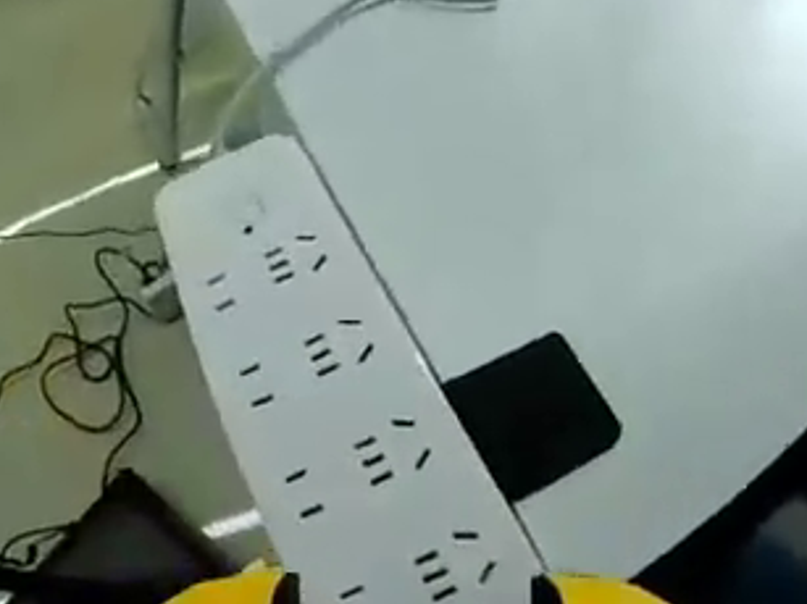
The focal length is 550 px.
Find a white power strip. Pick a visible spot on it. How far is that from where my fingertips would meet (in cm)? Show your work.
Where the fingertips would meet: pixel (394, 532), depth ≈ 12.4 cm
White power strip: pixel (406, 544), depth ≈ 16.1 cm
Forward = object depth - fingertip depth = 16.1 - 12.4 = 3.7 cm
Right of the fingertips ≈ 0.3 cm
Down from the fingertips ≈ 1.9 cm
Total distance = sqrt(forward^2 + right^2 + down^2) = sqrt(3.7^2 + 0.3^2 + 1.9^2) = 4.2 cm
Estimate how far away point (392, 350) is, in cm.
19.1
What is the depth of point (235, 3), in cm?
32.7
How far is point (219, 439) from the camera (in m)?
0.917
